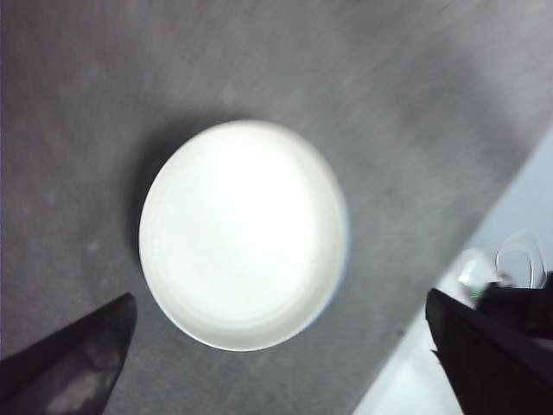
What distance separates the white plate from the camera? Around 37.3 cm
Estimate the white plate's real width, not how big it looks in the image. Around 20.5 cm
